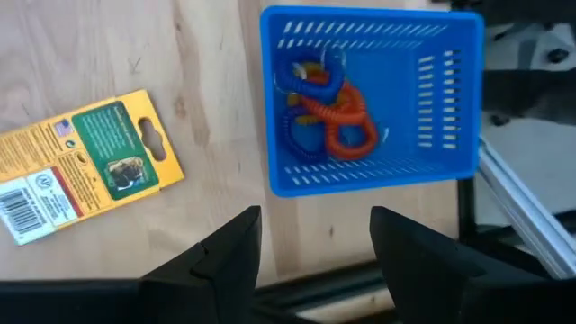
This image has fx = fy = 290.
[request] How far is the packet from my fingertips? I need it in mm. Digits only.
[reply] 173
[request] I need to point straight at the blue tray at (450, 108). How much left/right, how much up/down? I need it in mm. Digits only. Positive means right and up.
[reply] [117, 19]
